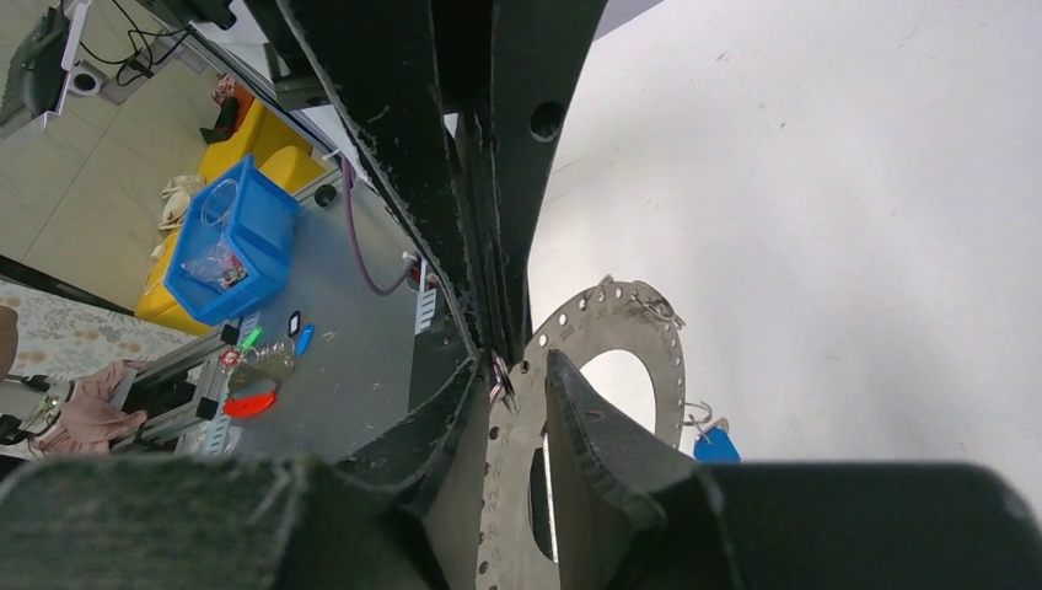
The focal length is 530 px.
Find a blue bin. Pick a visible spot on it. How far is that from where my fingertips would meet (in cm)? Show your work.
Where the fingertips would meet: pixel (517, 363), depth ≈ 14.9 cm
Blue bin: pixel (254, 212), depth ≈ 83.0 cm
Forward = object depth - fingertip depth = 83.0 - 14.9 = 68.1 cm
Right of the fingertips ≈ -41.8 cm
Down from the fingertips ≈ -15.6 cm
Distance = √(forward² + right² + down²) = √(68.1² + (-41.8)² + (-15.6)²) = 81.4 cm
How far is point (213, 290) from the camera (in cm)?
84.6
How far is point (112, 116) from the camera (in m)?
2.574
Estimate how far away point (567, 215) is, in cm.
56.8
